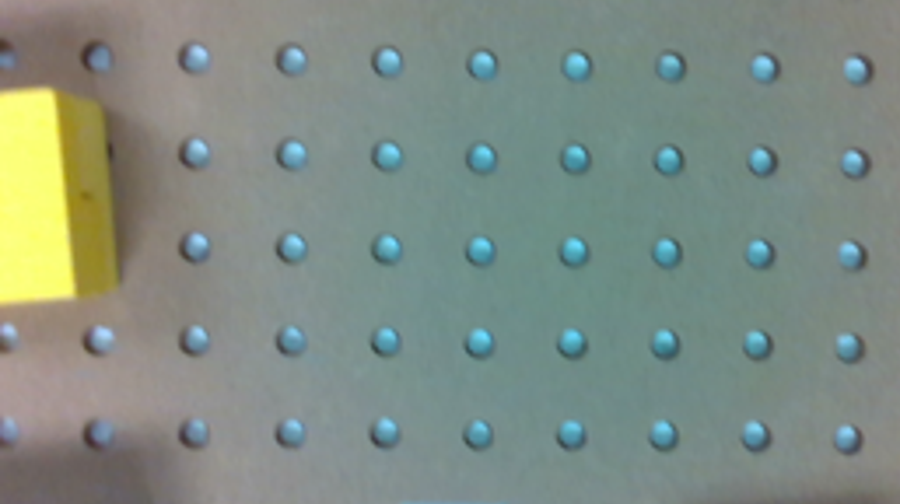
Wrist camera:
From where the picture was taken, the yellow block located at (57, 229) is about 24.8cm away.
